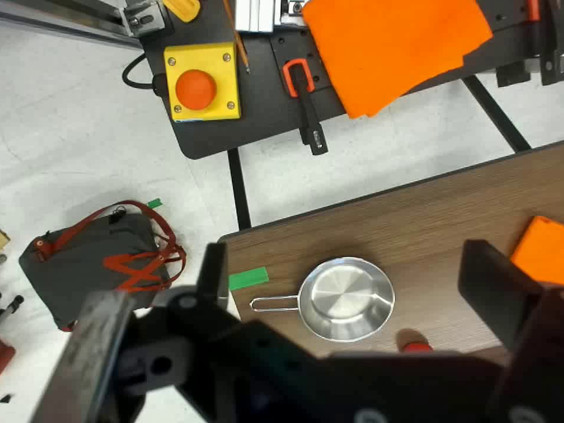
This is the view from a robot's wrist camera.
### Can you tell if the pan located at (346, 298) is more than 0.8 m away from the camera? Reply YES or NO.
NO

